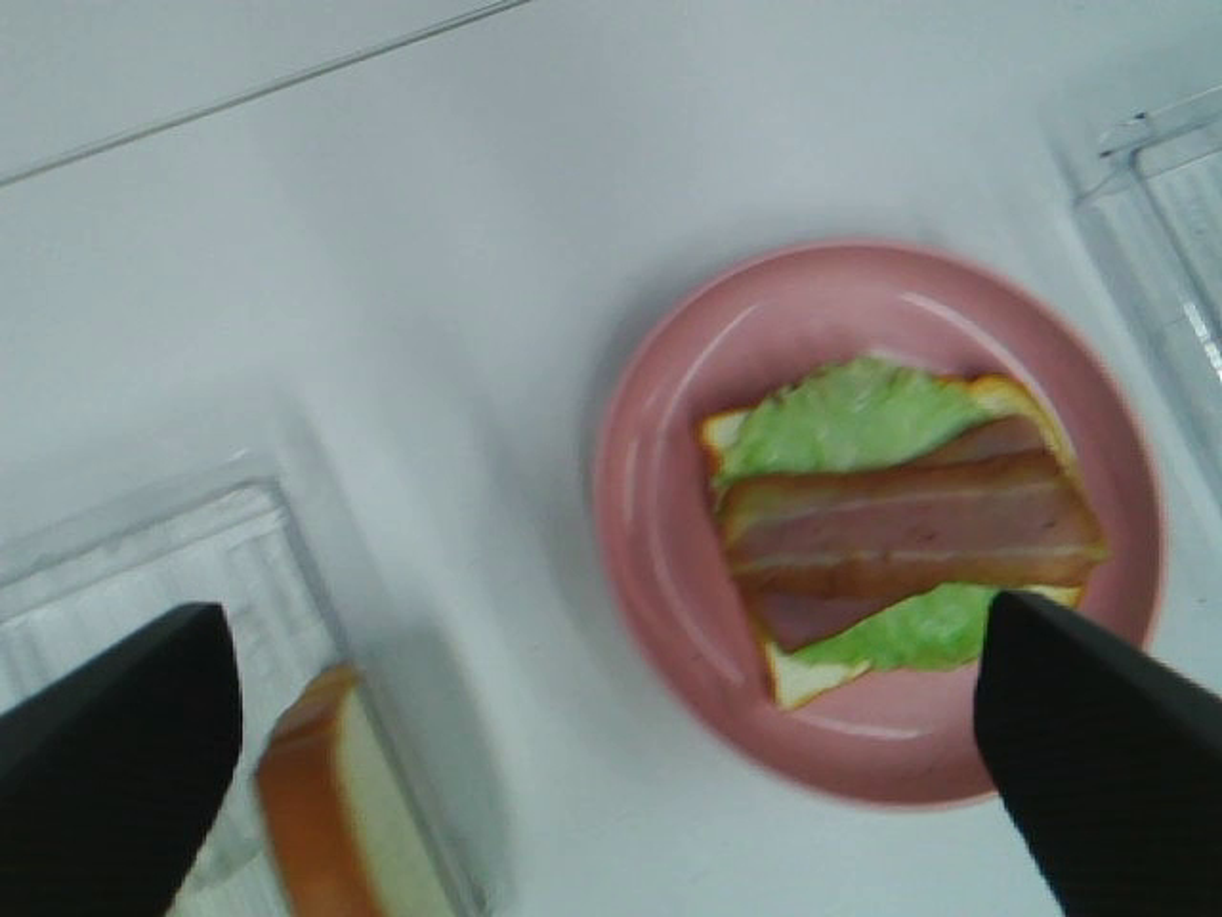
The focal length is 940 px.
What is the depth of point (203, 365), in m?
0.36
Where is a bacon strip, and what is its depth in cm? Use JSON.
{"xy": [1003, 520], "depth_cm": 34.0}
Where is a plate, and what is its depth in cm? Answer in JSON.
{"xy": [884, 736], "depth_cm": 35.1}
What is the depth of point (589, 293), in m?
0.38
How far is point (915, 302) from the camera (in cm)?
37.2
